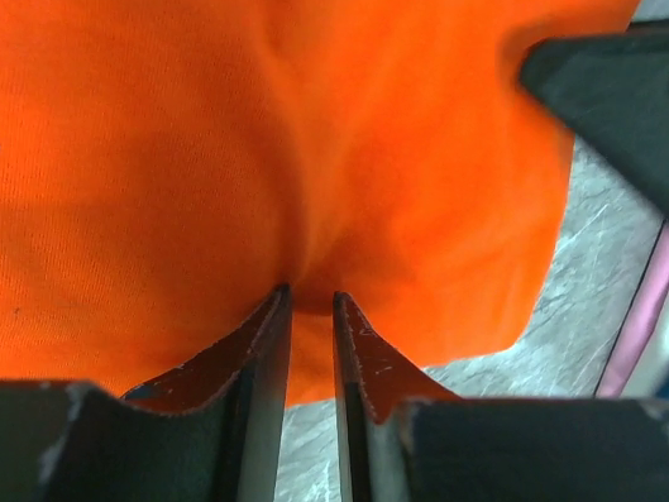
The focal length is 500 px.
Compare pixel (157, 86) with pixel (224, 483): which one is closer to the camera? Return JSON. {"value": "pixel (224, 483)"}
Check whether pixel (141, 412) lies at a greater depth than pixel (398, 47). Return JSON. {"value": false}
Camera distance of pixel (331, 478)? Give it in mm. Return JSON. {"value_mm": 270}
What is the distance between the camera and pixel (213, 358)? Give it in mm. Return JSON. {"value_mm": 92}
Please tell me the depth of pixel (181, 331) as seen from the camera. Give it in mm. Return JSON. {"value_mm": 140}
